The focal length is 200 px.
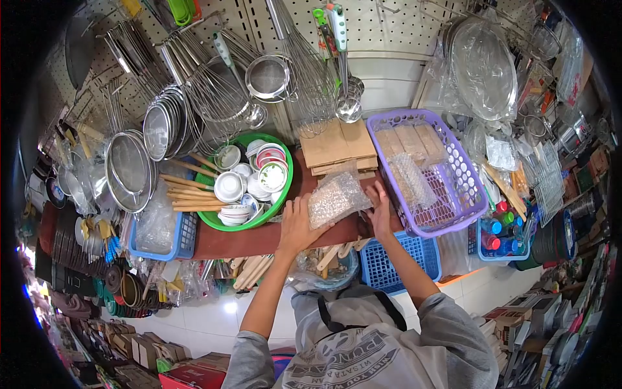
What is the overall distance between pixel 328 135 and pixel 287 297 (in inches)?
47.12

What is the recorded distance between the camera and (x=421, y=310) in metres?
0.364

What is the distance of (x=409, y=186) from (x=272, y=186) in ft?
1.318

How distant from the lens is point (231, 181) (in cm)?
53.6

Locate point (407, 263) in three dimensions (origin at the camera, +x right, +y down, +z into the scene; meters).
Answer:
(0.220, 0.169, 0.443)

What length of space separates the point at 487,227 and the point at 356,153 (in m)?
0.609

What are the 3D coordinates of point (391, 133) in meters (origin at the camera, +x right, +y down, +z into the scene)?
(0.256, -0.220, 0.650)

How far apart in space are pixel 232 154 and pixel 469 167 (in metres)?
0.817

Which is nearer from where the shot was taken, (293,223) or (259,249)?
(293,223)

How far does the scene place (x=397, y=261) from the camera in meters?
0.455

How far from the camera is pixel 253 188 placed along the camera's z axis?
0.589 m

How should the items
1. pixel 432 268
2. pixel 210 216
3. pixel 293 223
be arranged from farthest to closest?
pixel 432 268
pixel 210 216
pixel 293 223

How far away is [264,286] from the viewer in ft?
1.278

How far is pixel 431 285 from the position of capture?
0.387 metres

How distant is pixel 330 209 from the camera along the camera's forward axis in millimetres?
477

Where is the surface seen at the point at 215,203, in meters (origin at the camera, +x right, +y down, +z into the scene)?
(-0.322, 0.024, 0.562)

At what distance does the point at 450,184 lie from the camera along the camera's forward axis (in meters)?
0.644

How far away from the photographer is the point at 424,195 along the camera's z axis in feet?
1.764

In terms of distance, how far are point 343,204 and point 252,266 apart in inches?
27.33

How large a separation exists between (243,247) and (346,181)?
415 mm

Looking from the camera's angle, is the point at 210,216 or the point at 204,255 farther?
the point at 204,255

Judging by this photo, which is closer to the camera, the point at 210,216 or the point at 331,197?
the point at 331,197

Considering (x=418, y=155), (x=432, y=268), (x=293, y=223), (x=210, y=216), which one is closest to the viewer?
(x=293, y=223)
